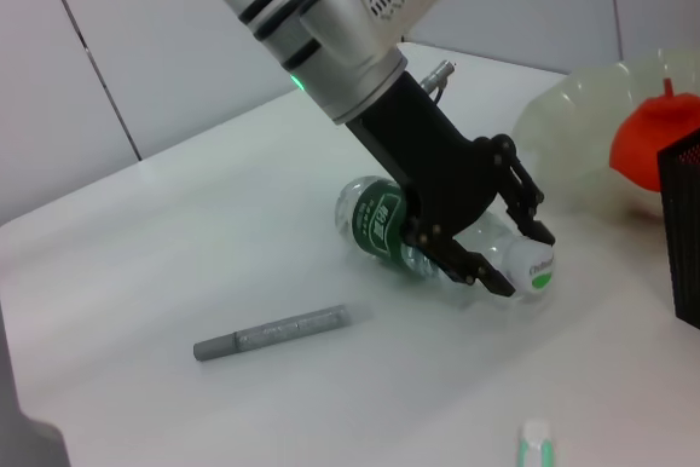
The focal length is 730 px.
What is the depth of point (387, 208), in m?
0.523
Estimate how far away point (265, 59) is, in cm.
97.1
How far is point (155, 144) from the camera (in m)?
0.942
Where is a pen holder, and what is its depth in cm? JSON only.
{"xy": [692, 163], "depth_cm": 36.5}
